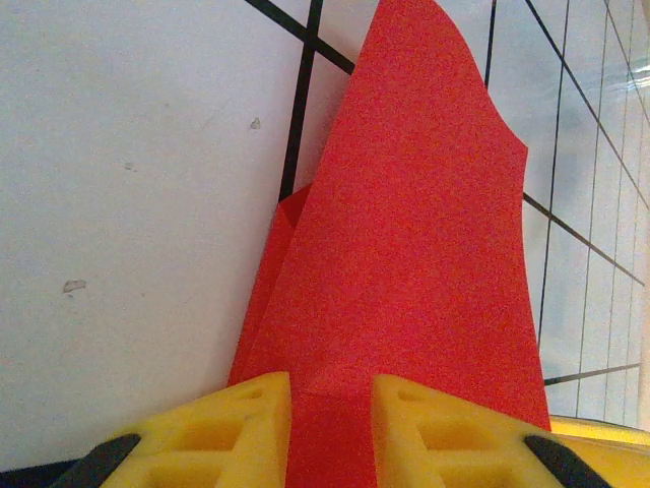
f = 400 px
Could you figure out which of the surface at <163, 173> and the surface at <484, 332> is farther away? Tell me briefly.
The surface at <484, 332>, I'd say.
Which one is more distant from the lens: the surface at <521, 472> or the surface at <152, 277>? Tell me briefly.
The surface at <152, 277> is farther.
What's the depth of the surface at <435, 135> in this frame? Tell me briefly.
Its depth is about 12.7 centimetres.
Depth-wise, the surface at <455, 386> or the surface at <350, 426>: which comes first? Tell me briefly.
It looks like the surface at <350, 426> is nearer.
How far off is the surface at <435, 135> from the surface at <152, 277>? Tell me briefly.
The distance is about 9.4 centimetres.
need distance the surface at <455, 386> to the surface at <163, 173>
Tell me briefly.
It comes to 11.9 centimetres.
